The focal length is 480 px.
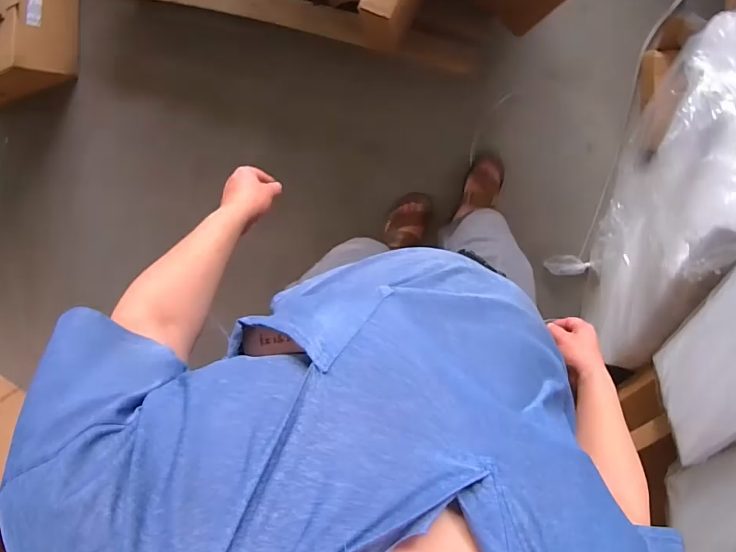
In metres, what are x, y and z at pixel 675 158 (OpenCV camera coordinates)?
(0.656, -0.236, 0.848)

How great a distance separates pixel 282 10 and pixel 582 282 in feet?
4.06

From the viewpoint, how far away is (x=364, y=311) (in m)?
0.33

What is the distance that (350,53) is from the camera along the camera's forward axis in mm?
1216

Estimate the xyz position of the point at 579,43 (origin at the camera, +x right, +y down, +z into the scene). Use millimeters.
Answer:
(624, -682, 1196)

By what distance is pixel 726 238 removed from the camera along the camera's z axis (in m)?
0.80

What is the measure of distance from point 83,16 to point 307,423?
5.644 ft

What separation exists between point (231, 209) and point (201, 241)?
0.09 metres

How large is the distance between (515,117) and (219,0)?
948 millimetres

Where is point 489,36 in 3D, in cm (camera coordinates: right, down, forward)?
(34.3, -68.2, 121.7)

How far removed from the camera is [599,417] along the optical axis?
1.757 feet

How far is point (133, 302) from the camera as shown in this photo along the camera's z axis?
0.43 metres

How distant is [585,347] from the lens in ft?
2.09

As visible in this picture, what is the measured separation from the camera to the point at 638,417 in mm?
1009

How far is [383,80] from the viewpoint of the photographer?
49.98 inches

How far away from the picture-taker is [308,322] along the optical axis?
0.29 meters
